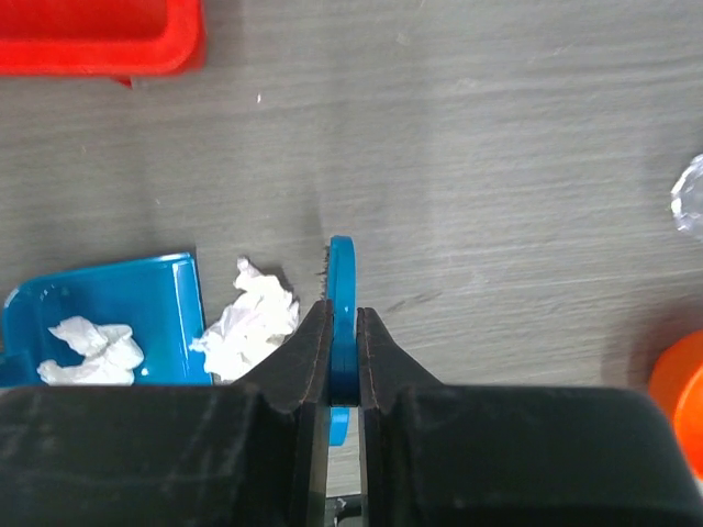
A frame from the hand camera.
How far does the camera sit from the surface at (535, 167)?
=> 28.3 cm
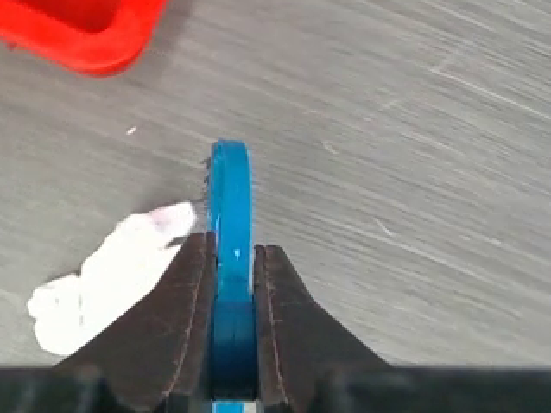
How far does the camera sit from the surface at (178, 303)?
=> 10.1 cm
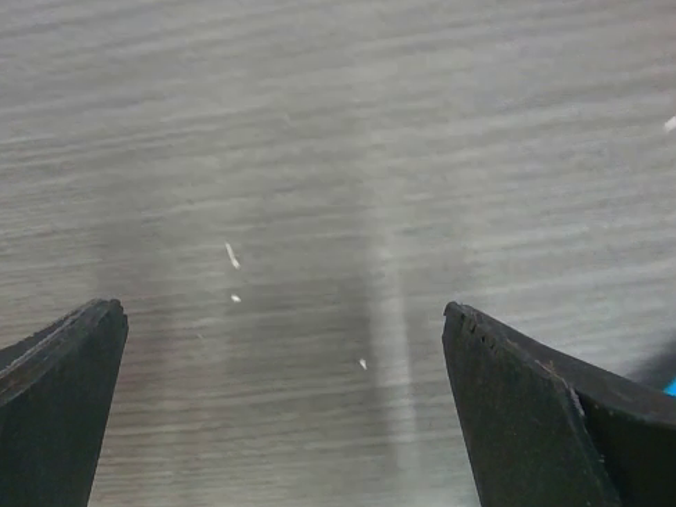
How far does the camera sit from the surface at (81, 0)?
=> 25.8 cm
